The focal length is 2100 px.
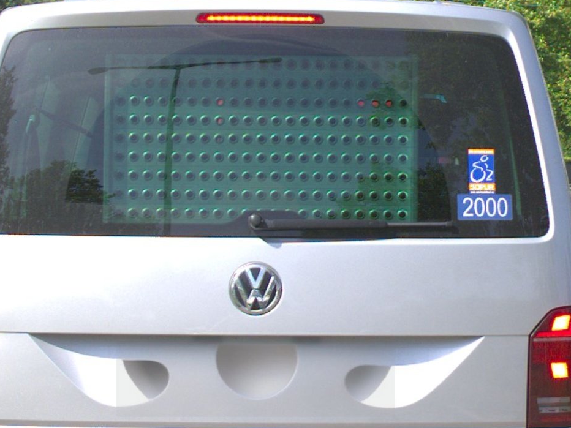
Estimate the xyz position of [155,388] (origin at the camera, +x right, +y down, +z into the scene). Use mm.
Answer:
(-332, 445, 5412)

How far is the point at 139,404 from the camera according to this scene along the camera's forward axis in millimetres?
5425

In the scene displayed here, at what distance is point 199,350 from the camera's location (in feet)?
17.6

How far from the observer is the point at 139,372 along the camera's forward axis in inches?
215

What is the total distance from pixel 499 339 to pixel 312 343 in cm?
48

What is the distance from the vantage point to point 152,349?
17.6 feet

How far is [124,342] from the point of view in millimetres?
5419

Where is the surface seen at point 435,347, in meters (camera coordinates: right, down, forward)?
(0.39, 0.34, 5.38)

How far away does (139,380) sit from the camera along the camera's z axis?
5408mm

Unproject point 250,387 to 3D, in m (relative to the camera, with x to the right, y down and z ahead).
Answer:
(-0.09, 0.45, 5.43)

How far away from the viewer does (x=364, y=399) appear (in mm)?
5597

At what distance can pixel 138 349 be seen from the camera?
5382 millimetres

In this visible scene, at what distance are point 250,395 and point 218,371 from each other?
11 cm

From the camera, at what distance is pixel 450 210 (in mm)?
5451
